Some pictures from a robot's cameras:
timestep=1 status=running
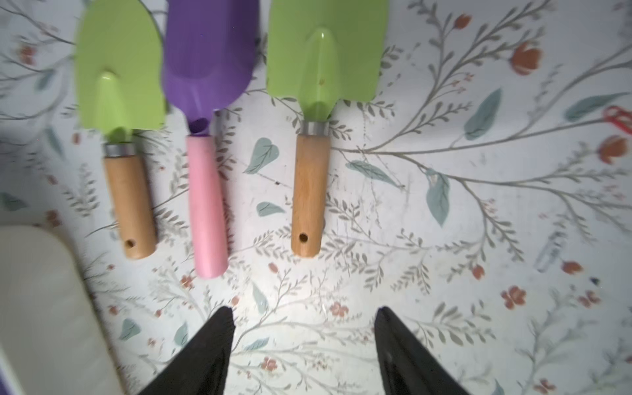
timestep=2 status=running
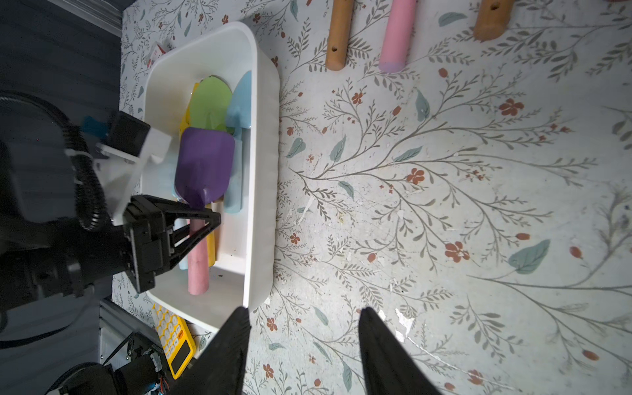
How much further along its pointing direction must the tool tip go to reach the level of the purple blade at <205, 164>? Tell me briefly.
Something like 19.7 centimeters.

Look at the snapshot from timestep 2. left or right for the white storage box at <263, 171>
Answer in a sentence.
That's left.

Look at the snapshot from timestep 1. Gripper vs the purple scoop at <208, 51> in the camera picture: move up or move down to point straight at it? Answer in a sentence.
I'd say up.

